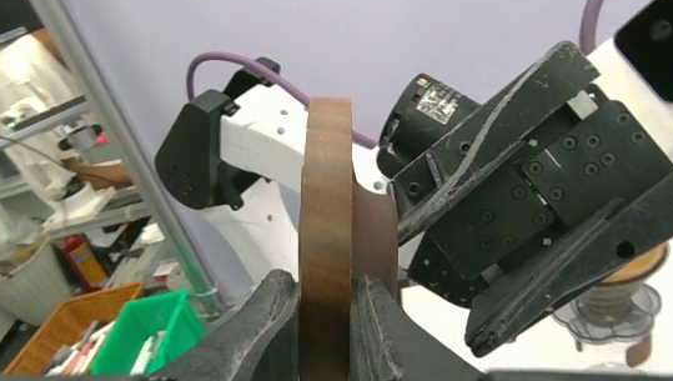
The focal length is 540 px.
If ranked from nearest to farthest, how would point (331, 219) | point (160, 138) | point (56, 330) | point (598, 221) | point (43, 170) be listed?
point (331, 219), point (598, 221), point (160, 138), point (56, 330), point (43, 170)

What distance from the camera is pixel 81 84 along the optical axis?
746mm

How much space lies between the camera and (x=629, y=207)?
21.6 cm

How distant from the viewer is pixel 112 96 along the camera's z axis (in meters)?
0.763

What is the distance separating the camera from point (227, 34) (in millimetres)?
726

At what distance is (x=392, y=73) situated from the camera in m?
0.741

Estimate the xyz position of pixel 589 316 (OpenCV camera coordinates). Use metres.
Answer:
(0.239, 0.119, 0.501)

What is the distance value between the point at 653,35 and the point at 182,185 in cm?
36.8

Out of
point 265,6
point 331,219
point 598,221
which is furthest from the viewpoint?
point 265,6

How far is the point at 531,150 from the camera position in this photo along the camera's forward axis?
24.2cm

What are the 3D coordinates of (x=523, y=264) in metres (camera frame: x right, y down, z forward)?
(0.081, 0.032, 0.231)

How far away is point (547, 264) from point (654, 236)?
0.164 ft

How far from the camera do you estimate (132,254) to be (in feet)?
4.026

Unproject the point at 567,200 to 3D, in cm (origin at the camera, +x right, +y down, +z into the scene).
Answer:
(10.2, 0.5, 23.9)

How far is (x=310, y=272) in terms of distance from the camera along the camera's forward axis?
12.6 centimetres

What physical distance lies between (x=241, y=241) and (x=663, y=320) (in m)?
0.514

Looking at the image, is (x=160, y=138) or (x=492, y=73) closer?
(x=492, y=73)

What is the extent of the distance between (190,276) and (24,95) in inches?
29.65

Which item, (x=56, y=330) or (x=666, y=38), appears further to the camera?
(x=56, y=330)

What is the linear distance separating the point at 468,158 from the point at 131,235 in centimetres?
151.7

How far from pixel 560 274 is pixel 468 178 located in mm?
49

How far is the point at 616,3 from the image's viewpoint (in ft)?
2.249

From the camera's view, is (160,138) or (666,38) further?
(160,138)
